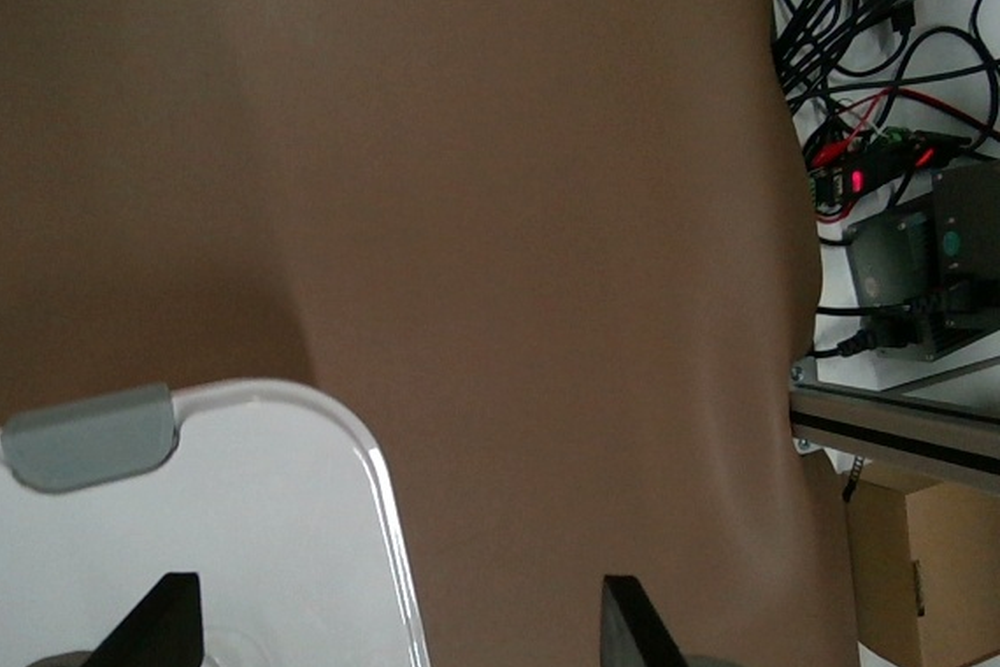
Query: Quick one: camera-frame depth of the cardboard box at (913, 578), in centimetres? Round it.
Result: I'd estimate 54 cm.
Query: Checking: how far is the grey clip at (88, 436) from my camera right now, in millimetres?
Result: Maybe 275 mm.
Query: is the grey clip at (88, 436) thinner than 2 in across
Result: Yes.
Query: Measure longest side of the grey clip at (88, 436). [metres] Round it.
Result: Approximately 0.07 m.
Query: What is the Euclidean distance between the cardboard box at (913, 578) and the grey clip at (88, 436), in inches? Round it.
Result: My estimate is 24 in.
